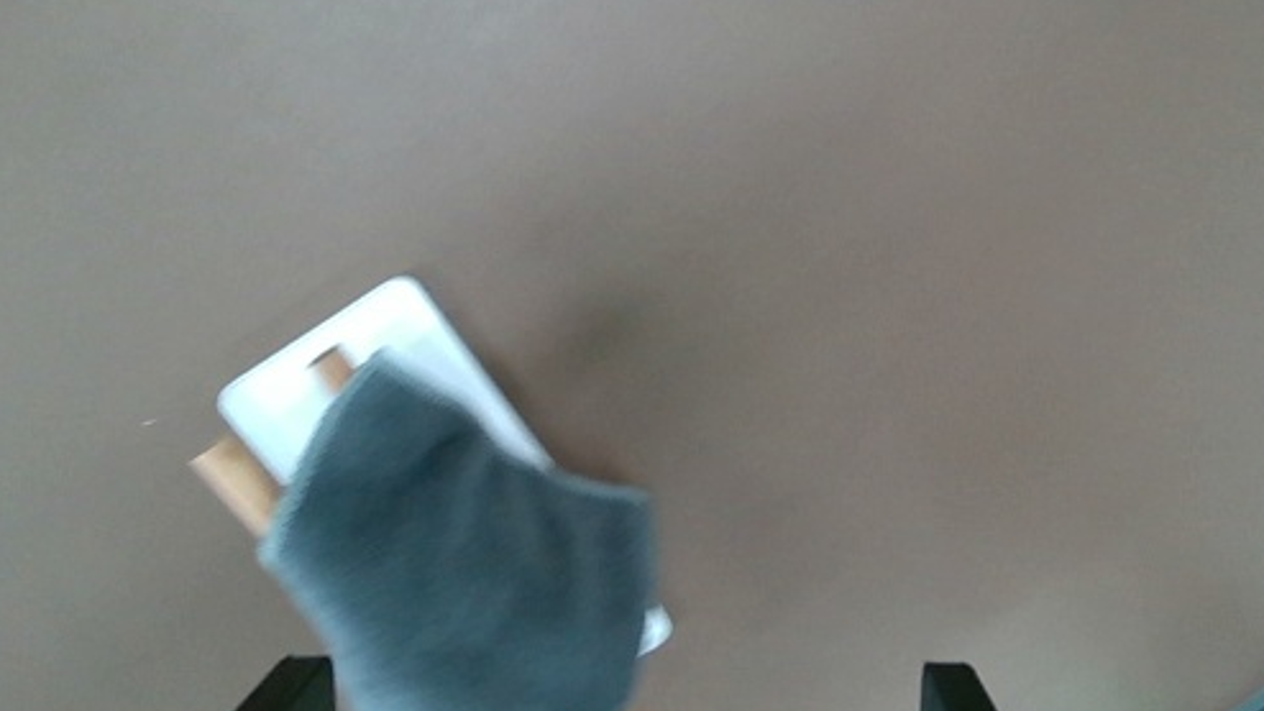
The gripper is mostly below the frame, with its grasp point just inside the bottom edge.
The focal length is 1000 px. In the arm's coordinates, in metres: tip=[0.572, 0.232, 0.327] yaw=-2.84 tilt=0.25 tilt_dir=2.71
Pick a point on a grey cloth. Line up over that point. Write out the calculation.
Grey cloth: pixel (474, 586)
Going straight down, the gripper lands at: (547, 269)
Gap right in the image ≈ -0.041 m
Gap up in the image ≈ -0.104 m
Image right, in the arm's axes = (cos(yaw), sin(yaw)) = (cos(-2.84), sin(-2.84)) = (-0.955, -0.297)
Image up, in the arm's axes = (-sin(yaw), cos(yaw)) = (0.297, -0.955)
Move = gap right × image right + gap up × image up = -0.041 × (-0.955, -0.297) + (-0.104) × (0.297, -0.955) = (0.008, 0.111) m
Goal = tip + move = (0.572, 0.232) + (0.008, 0.111) = (0.580, 0.343) m
Length of the move = √(0.008² + 0.111²) = 0.111 m
Lined up to begin with (within 0.02 m)? 0.111 ≥ 0.02, so no
